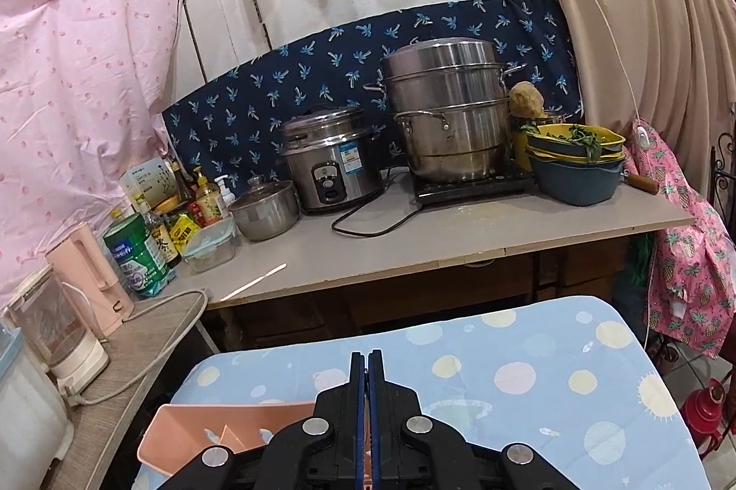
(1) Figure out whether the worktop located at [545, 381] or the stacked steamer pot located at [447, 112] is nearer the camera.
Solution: worktop
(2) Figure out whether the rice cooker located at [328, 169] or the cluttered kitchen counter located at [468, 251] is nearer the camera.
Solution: cluttered kitchen counter
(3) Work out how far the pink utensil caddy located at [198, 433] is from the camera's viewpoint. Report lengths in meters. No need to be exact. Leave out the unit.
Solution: 0.23
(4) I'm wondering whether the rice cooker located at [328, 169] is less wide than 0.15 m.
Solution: No.
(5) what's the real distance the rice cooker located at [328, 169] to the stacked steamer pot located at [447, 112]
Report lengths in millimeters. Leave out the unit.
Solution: 318
